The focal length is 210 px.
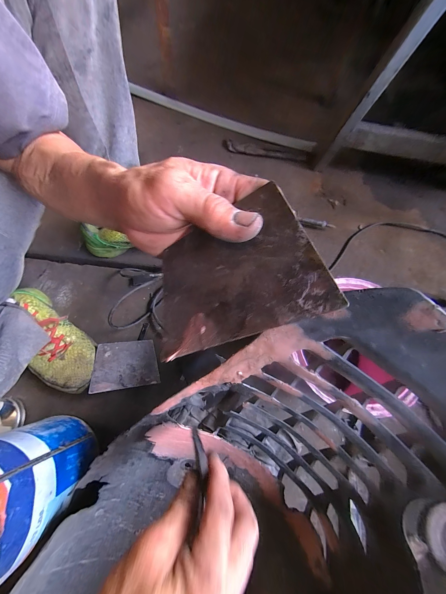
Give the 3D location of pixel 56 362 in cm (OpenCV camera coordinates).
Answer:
(-30.5, 11.9, 38.5)

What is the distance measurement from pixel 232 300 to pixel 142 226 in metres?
0.080

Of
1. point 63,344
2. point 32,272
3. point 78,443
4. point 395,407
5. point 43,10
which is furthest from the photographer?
point 32,272

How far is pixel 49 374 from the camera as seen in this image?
384 mm

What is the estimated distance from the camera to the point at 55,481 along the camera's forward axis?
275 millimetres

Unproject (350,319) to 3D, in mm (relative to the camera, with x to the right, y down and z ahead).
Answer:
(90, 16, 148)

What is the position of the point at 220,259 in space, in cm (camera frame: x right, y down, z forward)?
(-0.2, -2.5, 14.1)

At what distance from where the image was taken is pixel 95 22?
23.4 centimetres

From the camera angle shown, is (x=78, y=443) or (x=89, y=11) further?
(x=78, y=443)

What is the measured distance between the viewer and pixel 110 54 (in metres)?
0.256

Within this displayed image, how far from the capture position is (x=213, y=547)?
0.132 meters

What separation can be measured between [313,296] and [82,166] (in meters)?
0.215

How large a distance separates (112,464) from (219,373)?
202mm

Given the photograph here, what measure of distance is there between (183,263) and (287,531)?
0.391 m

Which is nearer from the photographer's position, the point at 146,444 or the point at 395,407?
the point at 395,407

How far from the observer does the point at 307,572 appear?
26.3 cm

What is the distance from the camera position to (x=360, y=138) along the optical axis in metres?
0.512

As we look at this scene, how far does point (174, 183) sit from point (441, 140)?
755 mm

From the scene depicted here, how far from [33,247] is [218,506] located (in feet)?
2.099

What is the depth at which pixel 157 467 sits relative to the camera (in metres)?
0.294

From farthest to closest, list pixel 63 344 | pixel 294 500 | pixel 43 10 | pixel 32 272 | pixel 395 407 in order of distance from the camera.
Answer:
pixel 32 272
pixel 63 344
pixel 294 500
pixel 43 10
pixel 395 407

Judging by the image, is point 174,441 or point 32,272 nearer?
point 174,441

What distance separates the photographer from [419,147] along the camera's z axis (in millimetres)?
522
